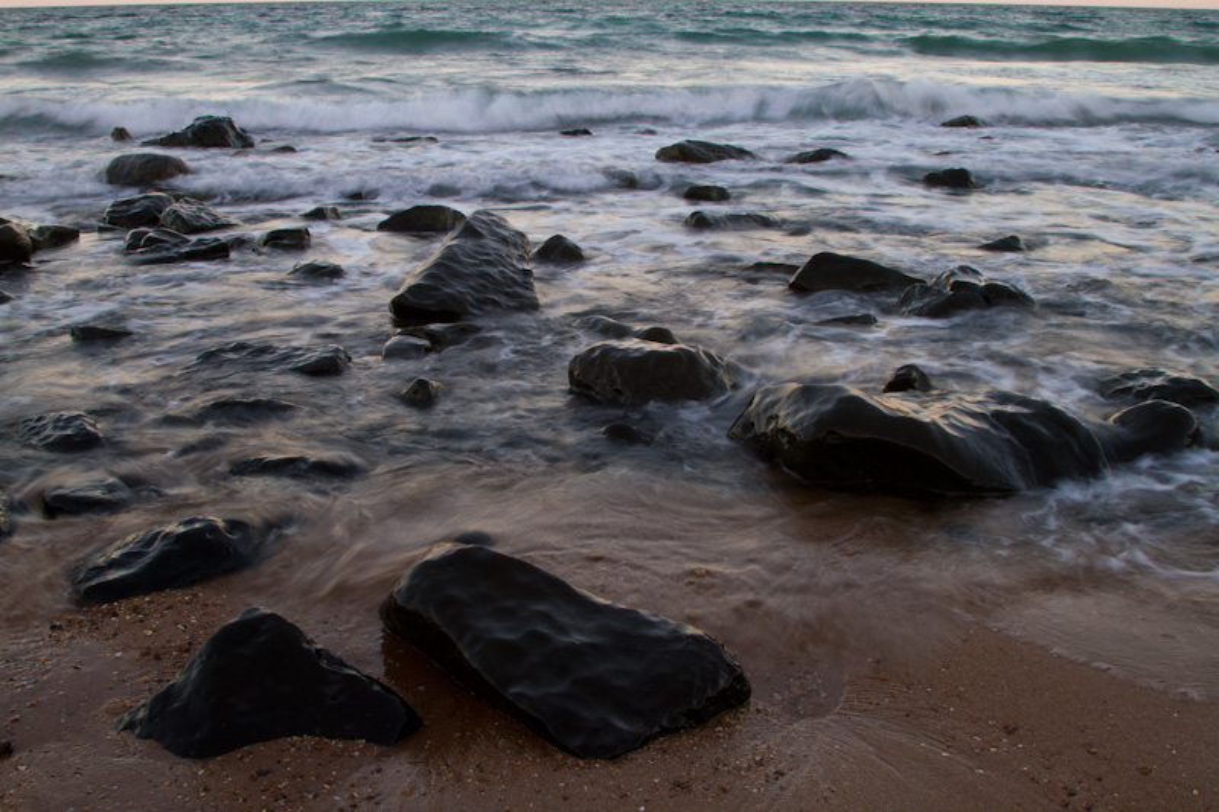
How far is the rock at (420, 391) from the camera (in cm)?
341.4
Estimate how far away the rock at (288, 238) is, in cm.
596.1
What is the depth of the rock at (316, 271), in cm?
518.0
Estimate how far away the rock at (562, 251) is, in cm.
552.3
